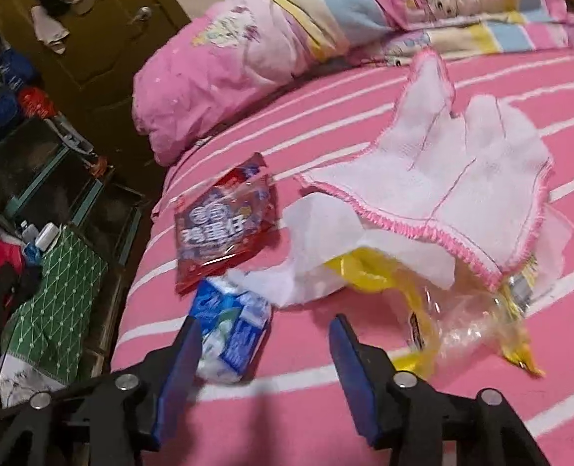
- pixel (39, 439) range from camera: 4.3 cm
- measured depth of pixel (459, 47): 32.4 cm
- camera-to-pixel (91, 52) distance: 111.4 cm
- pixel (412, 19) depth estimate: 34.1 cm
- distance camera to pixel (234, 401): 16.1 cm
